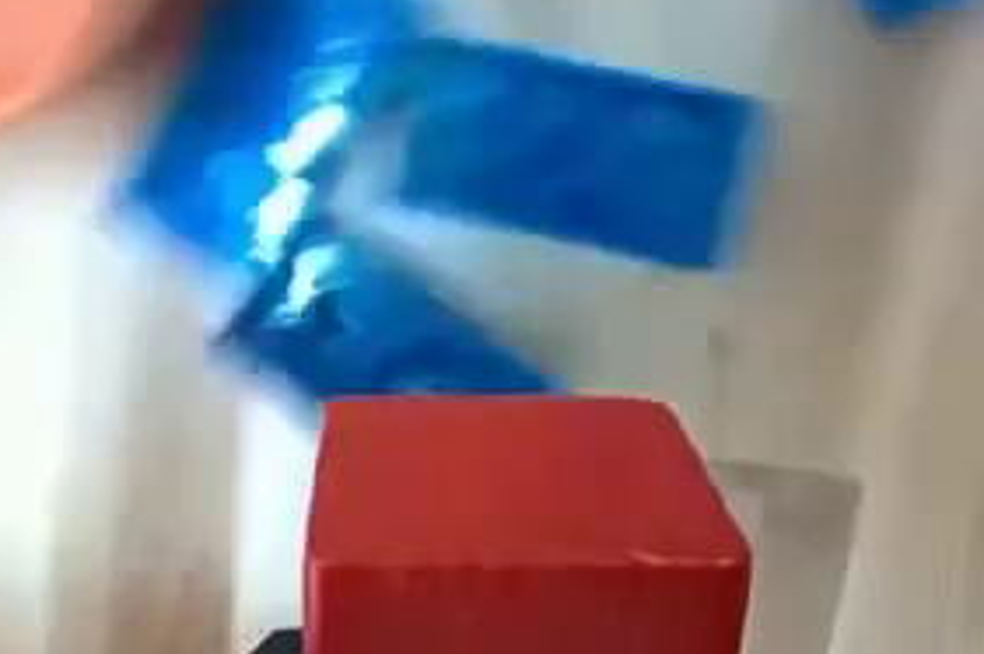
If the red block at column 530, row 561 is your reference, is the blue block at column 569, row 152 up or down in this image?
up
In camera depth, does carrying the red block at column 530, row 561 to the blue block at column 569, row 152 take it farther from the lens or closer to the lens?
farther
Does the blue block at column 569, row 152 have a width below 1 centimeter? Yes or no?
No
